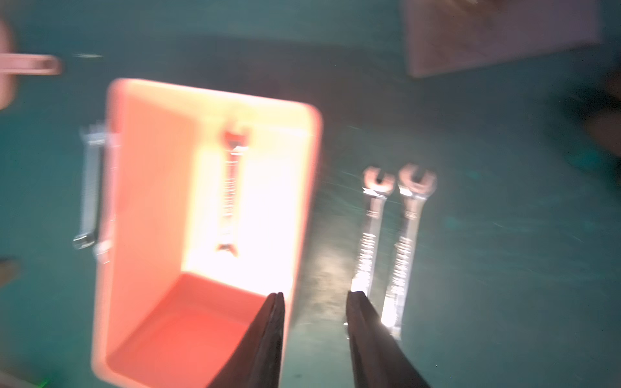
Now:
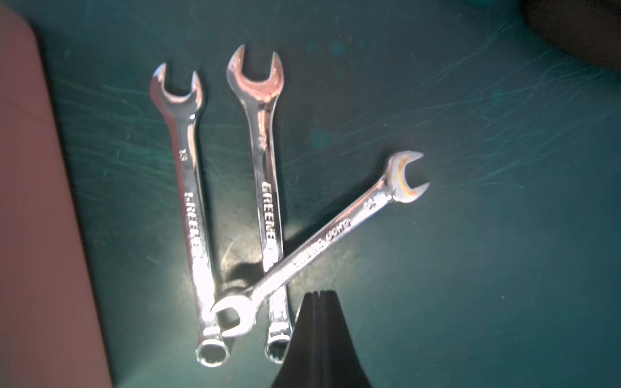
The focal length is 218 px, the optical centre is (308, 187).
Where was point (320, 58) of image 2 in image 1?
[459, 182]
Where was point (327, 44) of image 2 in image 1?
[466, 175]
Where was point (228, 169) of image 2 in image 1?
[387, 230]
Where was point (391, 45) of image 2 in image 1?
[509, 183]
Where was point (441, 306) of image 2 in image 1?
[519, 367]
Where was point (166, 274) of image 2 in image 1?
[335, 278]
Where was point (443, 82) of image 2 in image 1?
[545, 211]
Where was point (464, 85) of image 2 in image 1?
[562, 216]
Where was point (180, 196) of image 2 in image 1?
[358, 238]
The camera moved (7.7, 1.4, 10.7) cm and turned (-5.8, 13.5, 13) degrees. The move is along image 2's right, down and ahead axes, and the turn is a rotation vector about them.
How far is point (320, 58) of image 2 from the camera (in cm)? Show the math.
In image 1: (459, 182)
Lens distortion: small, but non-square pixels can throw off triangulation
Depth by eye ≈ 11.9 cm
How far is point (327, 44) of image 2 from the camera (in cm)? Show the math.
In image 1: (466, 175)
Lens distortion: small, but non-square pixels can throw off triangulation
Depth by eye ≈ 11.8 cm
